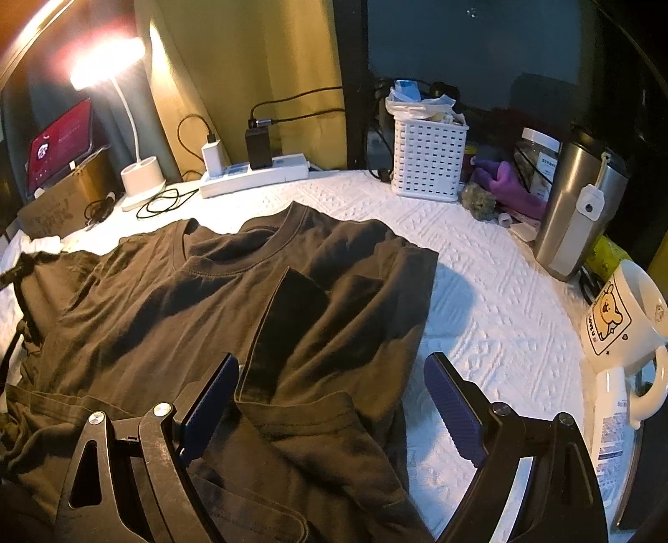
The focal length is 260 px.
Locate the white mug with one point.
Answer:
(622, 318)

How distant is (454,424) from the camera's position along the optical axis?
76mm

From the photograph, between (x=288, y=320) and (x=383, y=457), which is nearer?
(x=383, y=457)

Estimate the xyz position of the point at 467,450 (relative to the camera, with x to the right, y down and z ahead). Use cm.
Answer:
(4.4, 5.3, 6.4)

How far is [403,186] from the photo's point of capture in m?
0.33

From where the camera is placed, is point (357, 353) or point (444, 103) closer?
point (357, 353)

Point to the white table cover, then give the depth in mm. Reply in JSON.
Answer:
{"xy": [480, 293], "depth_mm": 211}

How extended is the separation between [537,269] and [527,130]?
22.0cm

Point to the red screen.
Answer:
[61,144]

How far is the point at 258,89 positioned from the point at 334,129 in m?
0.15

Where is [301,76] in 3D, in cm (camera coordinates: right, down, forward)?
(-4.5, -31.3, 28.7)

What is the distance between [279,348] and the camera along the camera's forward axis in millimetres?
176

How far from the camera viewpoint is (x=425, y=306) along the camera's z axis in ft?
0.61

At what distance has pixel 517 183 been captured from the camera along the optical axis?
0.841ft

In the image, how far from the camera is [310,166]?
1.369ft

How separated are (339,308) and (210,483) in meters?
0.15

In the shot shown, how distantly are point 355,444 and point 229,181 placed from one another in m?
0.40

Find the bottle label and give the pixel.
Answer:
(612, 435)

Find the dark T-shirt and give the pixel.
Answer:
[259, 301]

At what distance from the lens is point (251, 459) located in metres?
0.13

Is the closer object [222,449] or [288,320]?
[222,449]

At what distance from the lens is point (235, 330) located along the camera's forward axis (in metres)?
0.20

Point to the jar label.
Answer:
(543, 161)
